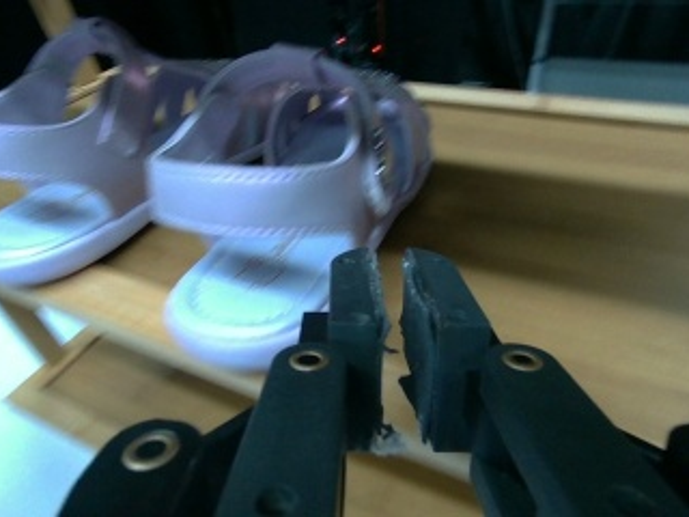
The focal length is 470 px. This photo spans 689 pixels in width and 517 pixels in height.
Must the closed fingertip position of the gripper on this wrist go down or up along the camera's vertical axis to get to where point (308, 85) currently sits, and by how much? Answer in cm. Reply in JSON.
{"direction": "up", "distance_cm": 6.7}

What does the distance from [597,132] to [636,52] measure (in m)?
1.84

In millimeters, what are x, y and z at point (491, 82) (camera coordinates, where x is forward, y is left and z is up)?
(1913, -605, 720)

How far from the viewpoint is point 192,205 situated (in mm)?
115

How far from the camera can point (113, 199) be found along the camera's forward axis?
0.577 feet

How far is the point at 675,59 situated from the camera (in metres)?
1.71

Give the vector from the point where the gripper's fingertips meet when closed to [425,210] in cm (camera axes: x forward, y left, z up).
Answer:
(8.7, -2.5, 2.9)

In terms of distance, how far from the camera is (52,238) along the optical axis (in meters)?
0.17

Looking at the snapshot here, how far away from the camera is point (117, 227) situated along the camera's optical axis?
18.2 centimetres

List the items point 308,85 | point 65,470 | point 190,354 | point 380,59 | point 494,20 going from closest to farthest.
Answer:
point 190,354 → point 308,85 → point 65,470 → point 494,20 → point 380,59

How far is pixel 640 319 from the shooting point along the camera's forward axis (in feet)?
0.47

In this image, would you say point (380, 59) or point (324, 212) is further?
point (380, 59)

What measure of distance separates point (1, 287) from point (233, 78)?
0.12m

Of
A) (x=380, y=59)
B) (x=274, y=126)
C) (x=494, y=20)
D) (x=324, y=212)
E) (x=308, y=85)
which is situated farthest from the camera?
(x=380, y=59)

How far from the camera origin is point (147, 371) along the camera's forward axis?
14.58 inches

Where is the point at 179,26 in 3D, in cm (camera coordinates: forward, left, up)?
(147.3, 52.1, 73.2)

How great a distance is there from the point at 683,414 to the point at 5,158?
0.21 meters

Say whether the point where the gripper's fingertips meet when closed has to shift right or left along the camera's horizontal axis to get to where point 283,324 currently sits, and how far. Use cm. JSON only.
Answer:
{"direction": "left", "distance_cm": 2.6}

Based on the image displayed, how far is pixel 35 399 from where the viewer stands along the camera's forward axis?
1.171 feet

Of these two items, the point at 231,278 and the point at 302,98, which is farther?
the point at 302,98

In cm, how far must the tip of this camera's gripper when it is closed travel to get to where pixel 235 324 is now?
4.3

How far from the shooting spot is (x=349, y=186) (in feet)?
0.40

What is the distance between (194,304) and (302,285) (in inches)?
1.25

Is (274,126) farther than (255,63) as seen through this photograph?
Yes

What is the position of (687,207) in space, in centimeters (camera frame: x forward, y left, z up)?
(18.2, -13.5, 2.0)

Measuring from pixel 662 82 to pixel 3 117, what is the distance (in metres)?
1.76

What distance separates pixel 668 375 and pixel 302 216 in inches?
4.24
